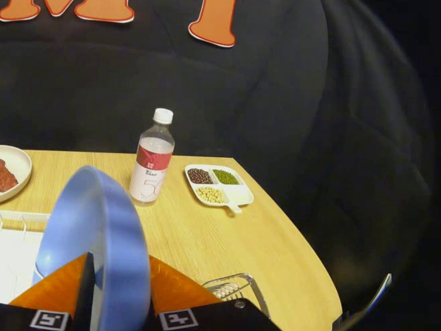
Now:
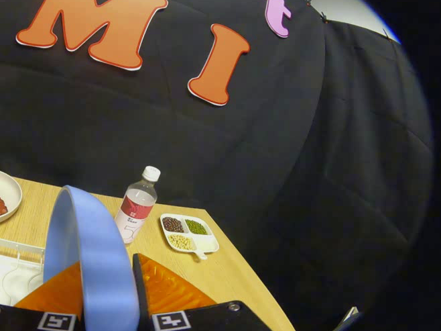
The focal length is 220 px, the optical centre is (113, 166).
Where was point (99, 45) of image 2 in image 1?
[85, 5]
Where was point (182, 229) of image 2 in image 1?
[211, 180]
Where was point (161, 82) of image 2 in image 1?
[159, 30]
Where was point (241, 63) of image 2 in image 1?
[239, 5]
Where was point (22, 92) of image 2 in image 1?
[16, 65]
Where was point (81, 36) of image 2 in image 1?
[64, 1]
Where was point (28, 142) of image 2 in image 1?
[34, 113]
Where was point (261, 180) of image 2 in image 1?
[287, 125]
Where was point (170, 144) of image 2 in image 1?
[182, 90]
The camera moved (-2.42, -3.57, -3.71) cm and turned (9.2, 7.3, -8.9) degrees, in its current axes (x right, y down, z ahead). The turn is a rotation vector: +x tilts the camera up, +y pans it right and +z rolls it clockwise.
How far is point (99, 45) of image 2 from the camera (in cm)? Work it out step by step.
Same point in image 1: (85, 5)
Lens distortion: too large to triangulate
Depth: about 48.3 cm
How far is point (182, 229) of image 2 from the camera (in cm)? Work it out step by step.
Same point in image 1: (211, 180)
Lens distortion: too large to triangulate
Depth: about 50.0 cm
